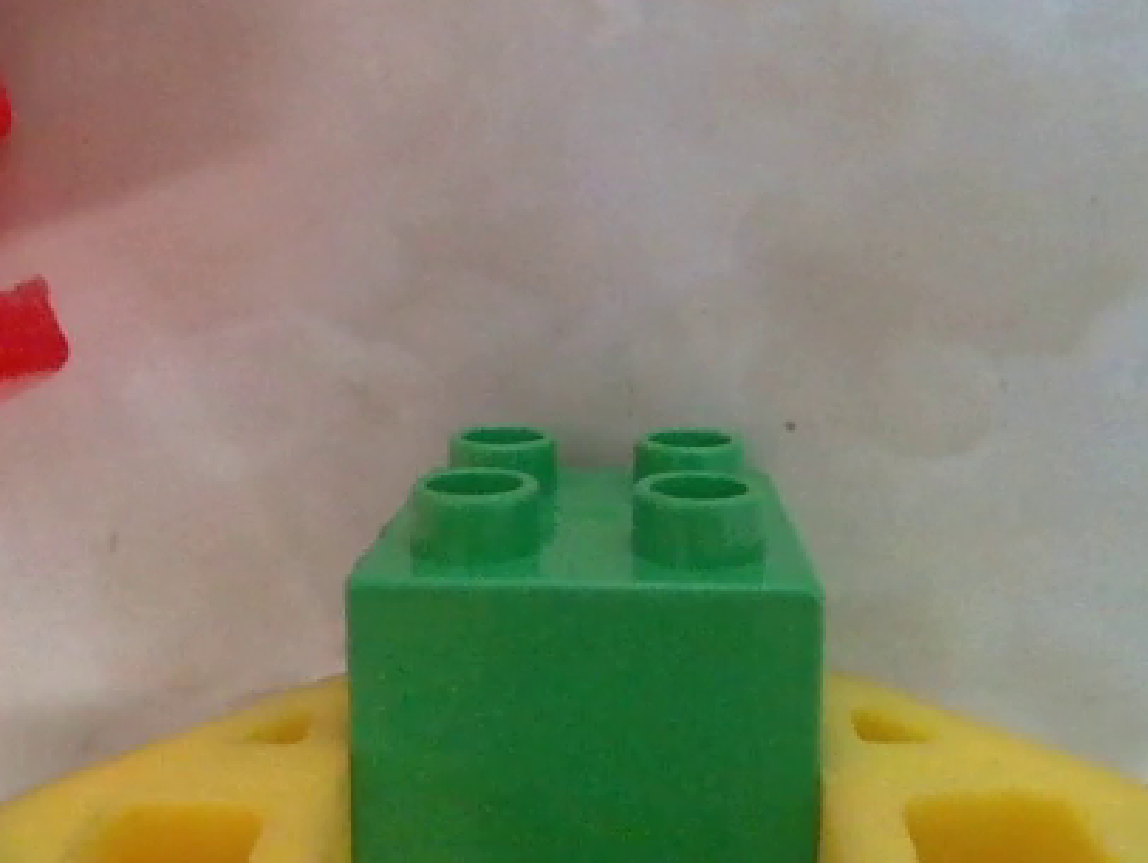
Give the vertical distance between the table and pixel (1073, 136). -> ~0.000 m
